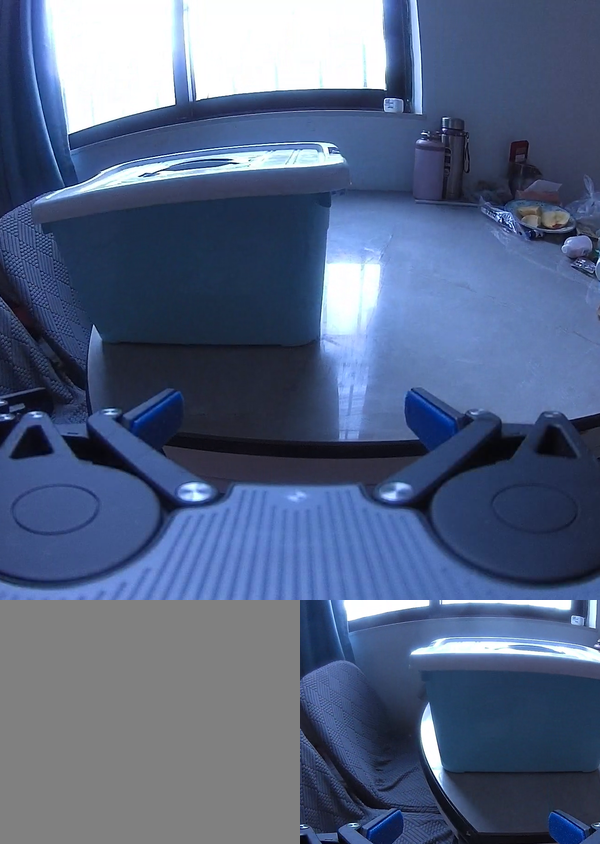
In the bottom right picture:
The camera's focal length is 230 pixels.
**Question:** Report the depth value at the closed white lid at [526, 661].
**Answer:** Its depth is about 24.5 centimetres.

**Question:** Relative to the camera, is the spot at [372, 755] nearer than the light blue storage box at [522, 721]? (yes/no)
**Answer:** No.

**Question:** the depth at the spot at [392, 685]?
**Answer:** 110.6 centimetres from the camera.

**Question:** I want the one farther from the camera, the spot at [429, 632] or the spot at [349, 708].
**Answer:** The spot at [429, 632] sits farther back.

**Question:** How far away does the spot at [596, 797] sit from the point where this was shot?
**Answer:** Somewhere near 27.8 centimetres.

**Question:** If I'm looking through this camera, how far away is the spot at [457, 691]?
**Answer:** It's about 28.4 centimetres away.

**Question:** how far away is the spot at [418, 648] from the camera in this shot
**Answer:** Looks like 102.7 centimetres.

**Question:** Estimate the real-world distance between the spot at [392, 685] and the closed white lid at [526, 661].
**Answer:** About 94.3 centimetres.

